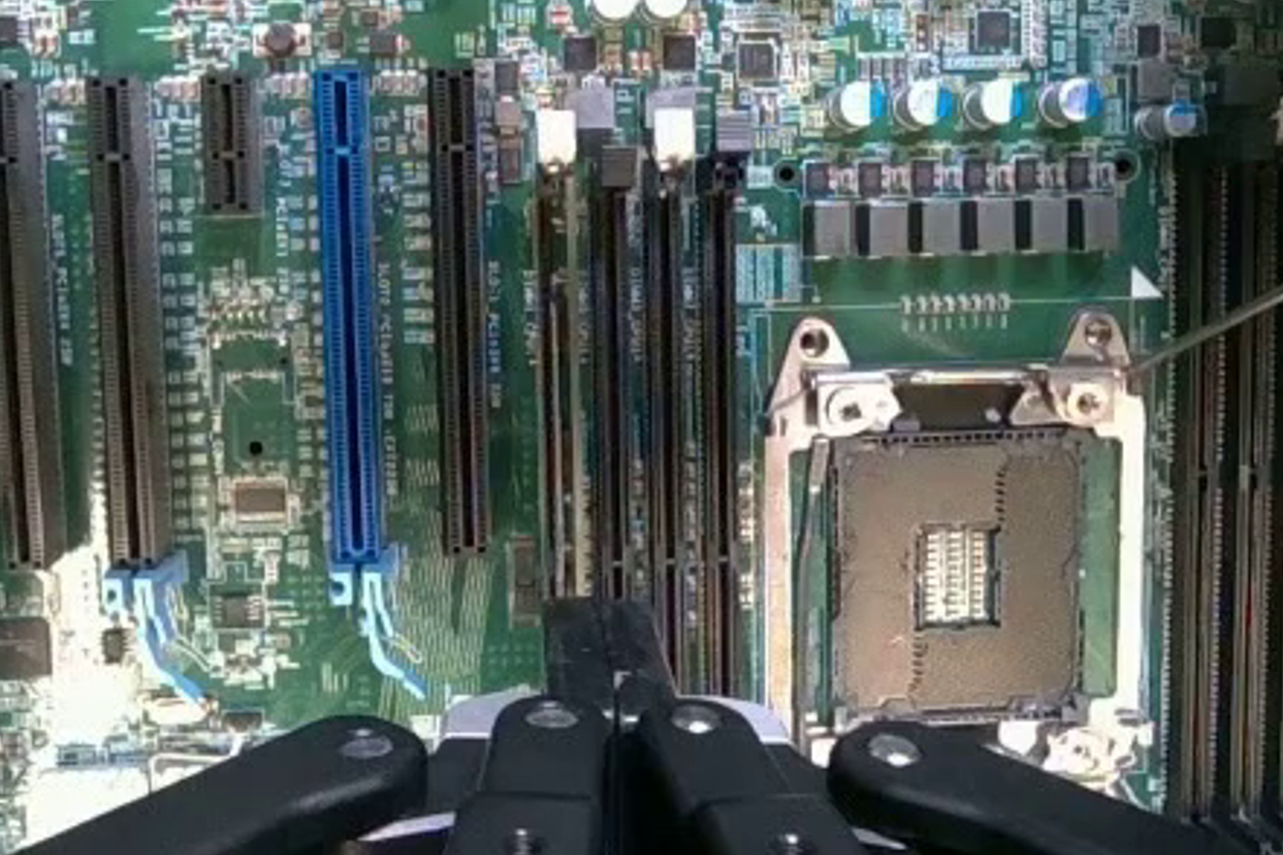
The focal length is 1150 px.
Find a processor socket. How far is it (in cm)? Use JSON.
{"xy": [961, 551], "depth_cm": 22.5}
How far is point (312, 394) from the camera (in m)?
0.221
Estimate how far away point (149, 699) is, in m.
0.223
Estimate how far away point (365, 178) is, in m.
0.212
